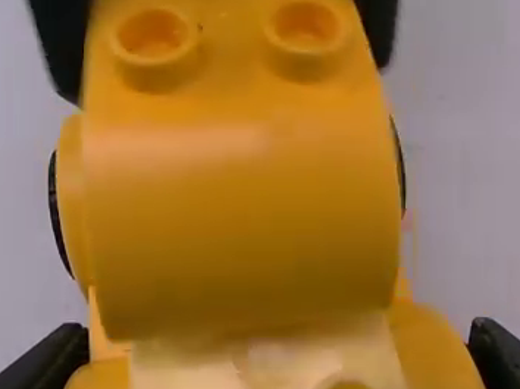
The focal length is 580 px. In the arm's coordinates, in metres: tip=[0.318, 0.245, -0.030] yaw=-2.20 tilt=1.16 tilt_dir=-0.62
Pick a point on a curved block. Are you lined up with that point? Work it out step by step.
Curved block: pixel (243, 210)
Spot straight below the gripper: (277, 355)
Offset right in the picture ≈ -0.002 m
Offset up in the picture ≈ 0.000 m
Picture right, in the arm's axes = (cos(yaw), sin(yaw)) = (cos(-2.20), sin(-2.20)) = (-0.589, -0.808)
Picture up, in the arm's axes = (-sin(yaw), cos(yaw)) = (0.808, -0.589)
Move = offset right · picture right + offset up · picture up = -0.002 · (-0.589, -0.808) + 0.000 · (0.808, -0.589) = (0.001, 0.002) m
Goal = tip + move = (0.318, 0.245) + (0.001, 0.002) = (0.319, 0.247) m
Length of the move = √(0.001² + 0.002²) = 0.002 m
Lined up (within 0.02 m)? 0.002 < 0.02, so yes
